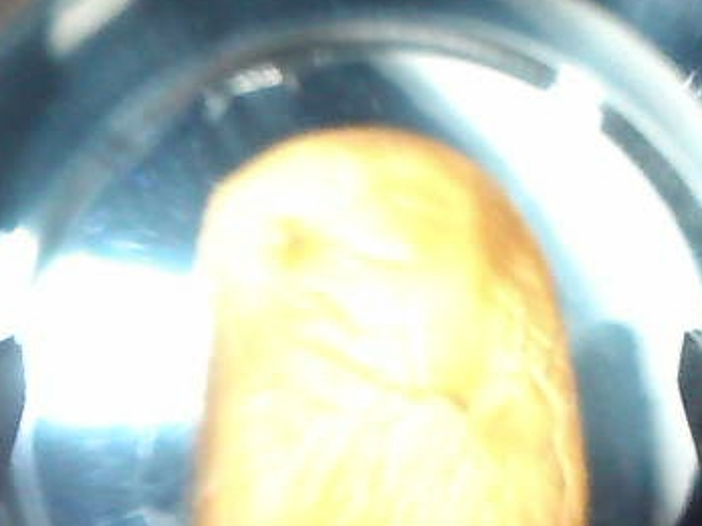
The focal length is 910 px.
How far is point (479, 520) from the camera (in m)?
0.096
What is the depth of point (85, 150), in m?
0.151
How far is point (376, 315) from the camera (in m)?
0.102
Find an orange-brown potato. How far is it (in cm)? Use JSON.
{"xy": [392, 478], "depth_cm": 9.6}
